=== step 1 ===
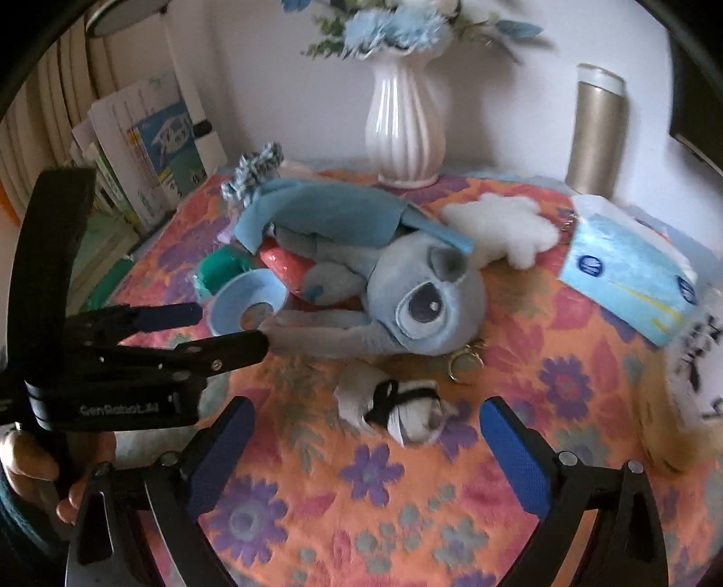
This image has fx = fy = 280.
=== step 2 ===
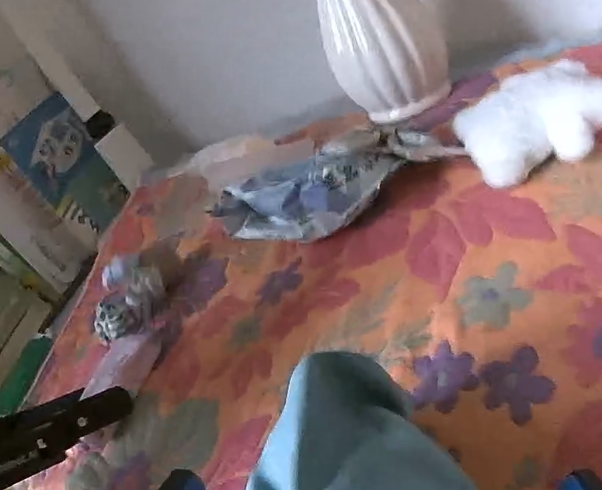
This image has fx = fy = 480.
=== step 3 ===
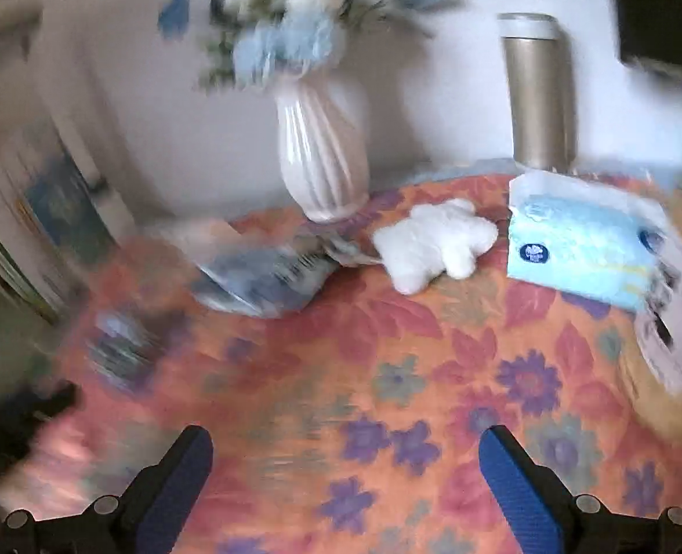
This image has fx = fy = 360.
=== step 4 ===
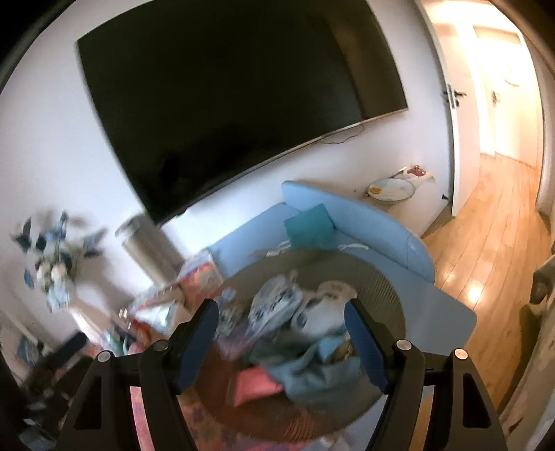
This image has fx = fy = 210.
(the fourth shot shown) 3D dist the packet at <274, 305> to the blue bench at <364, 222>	232 millimeters.
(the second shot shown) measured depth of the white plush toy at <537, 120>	223 millimeters.
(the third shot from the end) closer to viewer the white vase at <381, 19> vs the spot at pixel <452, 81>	The white vase at <381, 19>.
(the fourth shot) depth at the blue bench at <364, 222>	364 millimeters.
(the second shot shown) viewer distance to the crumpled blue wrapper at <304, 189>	268 millimeters.
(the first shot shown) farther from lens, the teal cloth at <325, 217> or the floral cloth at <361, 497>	The teal cloth.
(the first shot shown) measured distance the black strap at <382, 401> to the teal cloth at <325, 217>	98 millimeters.
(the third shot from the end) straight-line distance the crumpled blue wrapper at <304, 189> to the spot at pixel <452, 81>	202 millimeters.
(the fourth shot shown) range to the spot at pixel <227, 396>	207 millimeters.
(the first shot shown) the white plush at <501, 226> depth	185 millimeters.
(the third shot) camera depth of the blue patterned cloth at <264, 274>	265 millimeters.
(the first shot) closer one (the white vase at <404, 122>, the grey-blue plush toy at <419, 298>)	The grey-blue plush toy.
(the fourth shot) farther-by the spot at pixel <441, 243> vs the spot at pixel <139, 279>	667 millimeters.
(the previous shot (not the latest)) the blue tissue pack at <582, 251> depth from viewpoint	197 millimeters.
